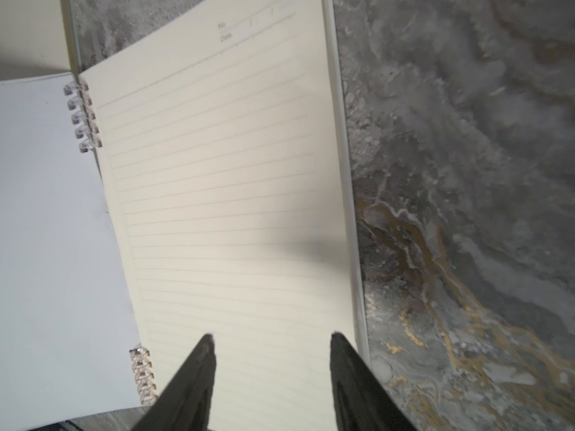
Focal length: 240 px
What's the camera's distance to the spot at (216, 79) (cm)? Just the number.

13.2

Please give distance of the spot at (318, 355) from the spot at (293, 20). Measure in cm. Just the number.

16.5

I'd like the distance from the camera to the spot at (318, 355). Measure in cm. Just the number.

14.2

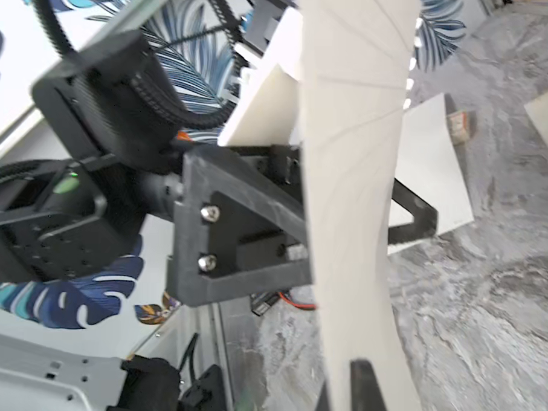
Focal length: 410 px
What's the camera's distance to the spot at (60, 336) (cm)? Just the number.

80.7

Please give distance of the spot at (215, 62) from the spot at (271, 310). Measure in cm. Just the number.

37.5

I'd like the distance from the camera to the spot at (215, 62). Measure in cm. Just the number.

67.4

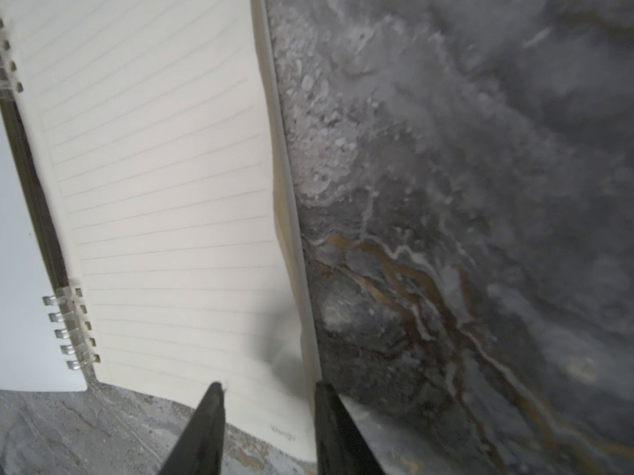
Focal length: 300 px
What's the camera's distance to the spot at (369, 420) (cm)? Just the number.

10.3

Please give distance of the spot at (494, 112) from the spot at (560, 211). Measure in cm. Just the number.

2.5

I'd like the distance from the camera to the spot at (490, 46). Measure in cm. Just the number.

7.3

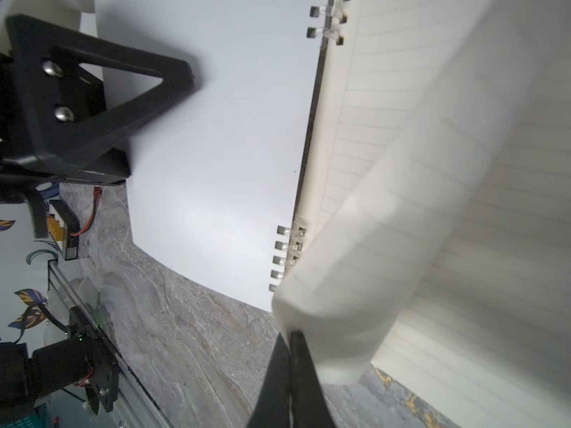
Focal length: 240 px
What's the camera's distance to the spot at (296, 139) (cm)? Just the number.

13.5

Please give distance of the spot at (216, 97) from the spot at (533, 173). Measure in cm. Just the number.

15.7

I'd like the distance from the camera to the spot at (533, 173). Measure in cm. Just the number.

9.4

